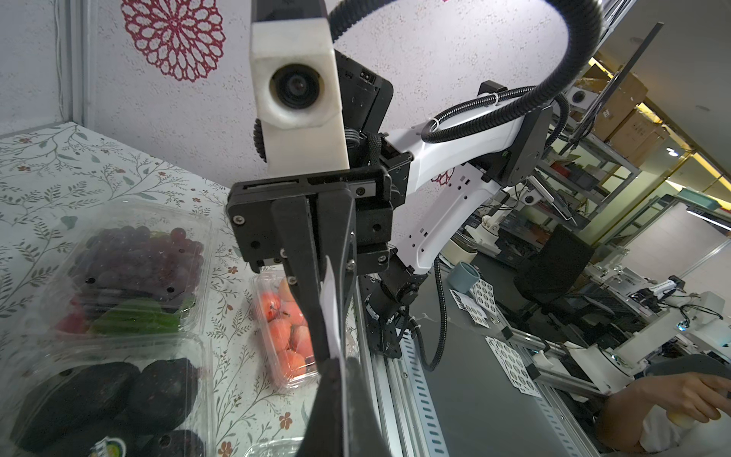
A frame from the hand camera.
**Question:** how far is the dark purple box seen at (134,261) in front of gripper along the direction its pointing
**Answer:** around 19 cm

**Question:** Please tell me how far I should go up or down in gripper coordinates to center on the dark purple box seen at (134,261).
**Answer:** down 9 cm

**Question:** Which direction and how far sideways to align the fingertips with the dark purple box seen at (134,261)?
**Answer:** left 25 cm

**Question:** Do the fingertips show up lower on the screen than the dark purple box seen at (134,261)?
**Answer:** yes

